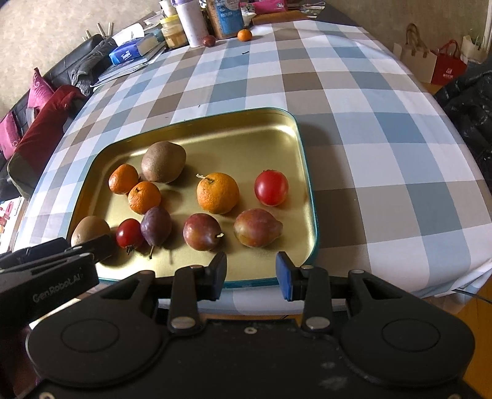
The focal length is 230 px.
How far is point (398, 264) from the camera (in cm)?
18.2
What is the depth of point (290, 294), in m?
0.10
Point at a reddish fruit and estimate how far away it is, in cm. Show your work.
Location: (270, 183)
Edge pixels: (271, 170), (271, 206)
Span in the image = 206 − 170 = 36 px
Physical span ≈ 3.6 cm
Depth = focal length × physical span / span in the image = 230 × 3.6 / 36 = 23.0 cm
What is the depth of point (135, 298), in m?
0.07
